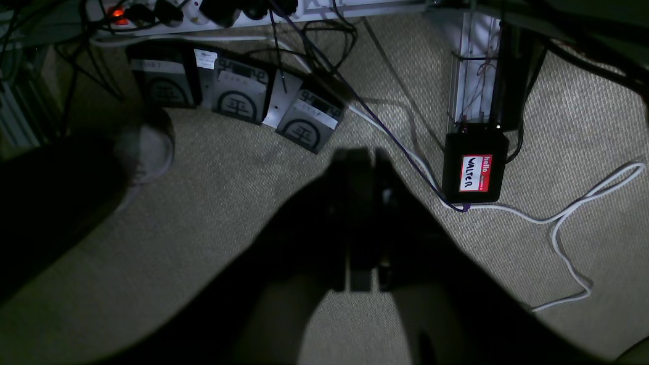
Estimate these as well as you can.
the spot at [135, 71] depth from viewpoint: 559 millimeters
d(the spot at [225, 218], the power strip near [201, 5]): 442 millimeters
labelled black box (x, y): [475, 169]
